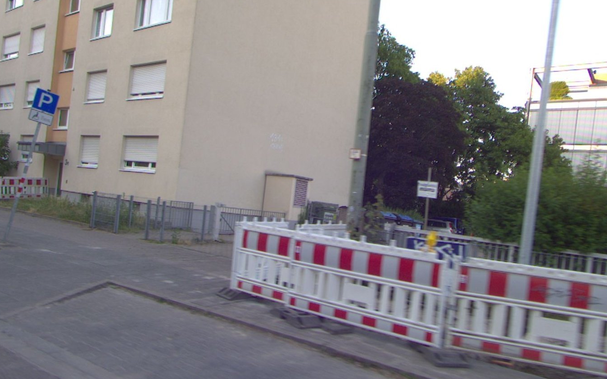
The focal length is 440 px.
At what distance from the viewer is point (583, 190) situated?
8.09 metres

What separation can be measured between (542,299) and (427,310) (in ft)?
10.4

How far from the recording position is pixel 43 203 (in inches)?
756

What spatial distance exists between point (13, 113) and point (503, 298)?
28.4 m

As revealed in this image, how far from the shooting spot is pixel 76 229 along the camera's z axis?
14015 mm

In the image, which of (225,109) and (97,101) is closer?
(225,109)

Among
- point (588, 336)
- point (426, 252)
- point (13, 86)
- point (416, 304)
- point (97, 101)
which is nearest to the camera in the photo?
point (588, 336)

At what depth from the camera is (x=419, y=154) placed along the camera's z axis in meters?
25.4

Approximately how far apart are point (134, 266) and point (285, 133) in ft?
42.3

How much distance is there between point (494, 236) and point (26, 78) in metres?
25.7

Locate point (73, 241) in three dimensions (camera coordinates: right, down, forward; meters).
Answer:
(-5.58, 1.24, 11.19)

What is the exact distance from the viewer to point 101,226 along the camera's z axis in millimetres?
14225

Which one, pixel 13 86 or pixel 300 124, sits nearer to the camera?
pixel 300 124

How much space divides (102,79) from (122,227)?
8657 millimetres

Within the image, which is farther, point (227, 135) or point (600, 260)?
point (227, 135)

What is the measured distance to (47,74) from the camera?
23.7 m

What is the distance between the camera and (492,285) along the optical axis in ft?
14.7

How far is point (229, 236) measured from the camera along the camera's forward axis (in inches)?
638

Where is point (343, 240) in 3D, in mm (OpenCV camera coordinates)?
(774, 942, 8422)

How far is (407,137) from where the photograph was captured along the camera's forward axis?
24.7 meters

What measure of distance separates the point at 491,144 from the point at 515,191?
2939 cm

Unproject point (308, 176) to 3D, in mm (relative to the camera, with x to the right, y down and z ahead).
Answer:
(277, -593, 22178)

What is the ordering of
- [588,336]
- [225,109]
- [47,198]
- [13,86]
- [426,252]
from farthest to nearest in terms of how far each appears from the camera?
1. [13,86]
2. [47,198]
3. [225,109]
4. [426,252]
5. [588,336]
